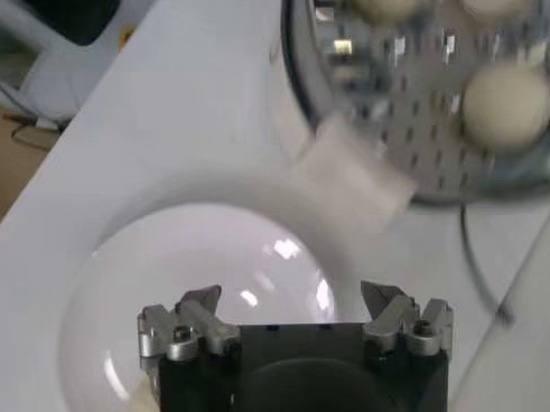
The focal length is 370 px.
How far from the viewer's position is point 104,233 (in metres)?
0.419

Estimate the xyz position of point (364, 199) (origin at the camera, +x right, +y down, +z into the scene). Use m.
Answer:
(0.065, -0.004, 0.268)

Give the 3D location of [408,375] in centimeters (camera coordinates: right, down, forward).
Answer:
(4.9, 6.2, 13.2)

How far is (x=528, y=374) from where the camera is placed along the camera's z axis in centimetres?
50.9

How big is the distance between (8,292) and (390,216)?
1.327 feet

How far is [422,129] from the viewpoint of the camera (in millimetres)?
327

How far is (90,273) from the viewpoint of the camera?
0.394 meters

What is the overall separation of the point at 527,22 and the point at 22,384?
63.8cm

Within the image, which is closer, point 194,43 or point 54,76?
point 194,43

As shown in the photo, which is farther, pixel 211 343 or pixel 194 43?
pixel 194 43

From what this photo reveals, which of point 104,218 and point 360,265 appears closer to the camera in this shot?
point 104,218

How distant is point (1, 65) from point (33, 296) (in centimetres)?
75.2

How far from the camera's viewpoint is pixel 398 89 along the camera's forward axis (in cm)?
32.3

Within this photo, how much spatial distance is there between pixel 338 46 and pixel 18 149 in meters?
1.097

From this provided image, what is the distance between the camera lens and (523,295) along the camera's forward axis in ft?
1.674

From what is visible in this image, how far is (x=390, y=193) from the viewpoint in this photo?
10.42 inches

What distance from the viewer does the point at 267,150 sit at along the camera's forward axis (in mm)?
455
